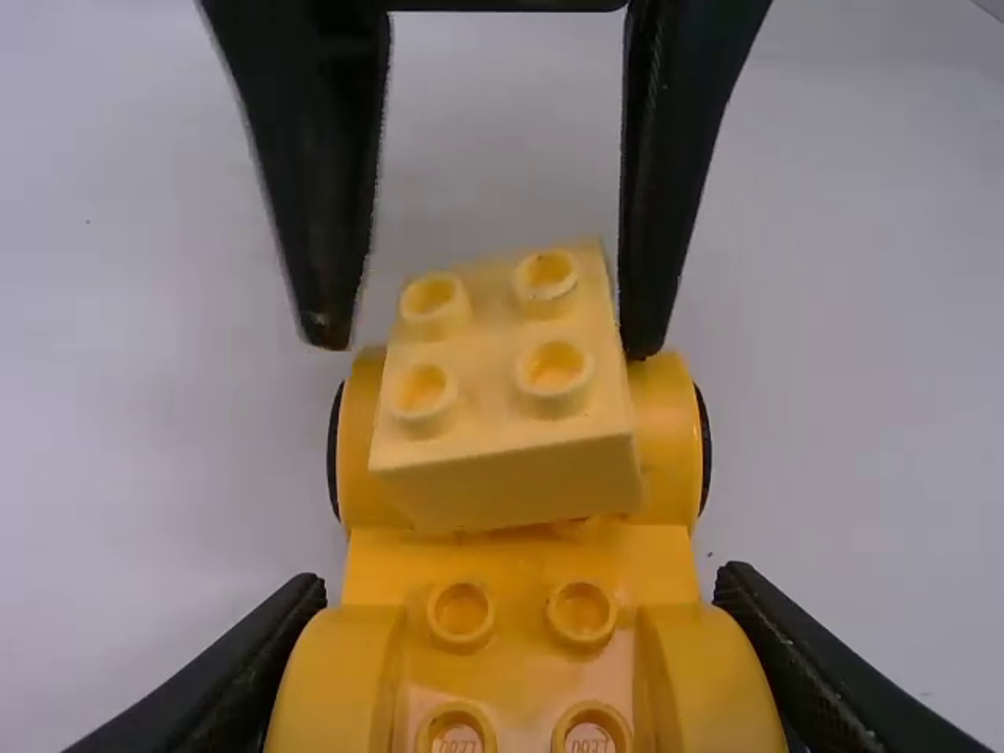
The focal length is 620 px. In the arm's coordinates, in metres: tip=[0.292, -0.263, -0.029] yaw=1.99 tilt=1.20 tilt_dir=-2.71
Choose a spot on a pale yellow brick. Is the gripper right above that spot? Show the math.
Pale yellow brick: pixel (526, 476)
Where the gripper would land: (518, 604)
Error right in the picture ≈ 0.002 m
Error up in the picture ≈ 0.005 m
Picture right, in the arm's axes = (cos(yaw), sin(yaw)) = (cos(1.99), sin(1.99)) = (-0.407, 0.913)
Picture up, in the arm's axes = (-sin(yaw), cos(yaw)) = (-0.913, -0.407)
Move = error right · picture right + error up · picture up = 0.002 · (-0.407, 0.913) + 0.005 · (-0.913, -0.407) = (-0.005, 0.000) m
Target = tip + move = (0.292, -0.263) + (-0.005, 0.000) = (0.287, -0.263) m
Distance to move = √((-0.005)² + 0.000²) = 0.005 m
Lined up (within 0.02 m)? 0.005 < 0.02, so yes
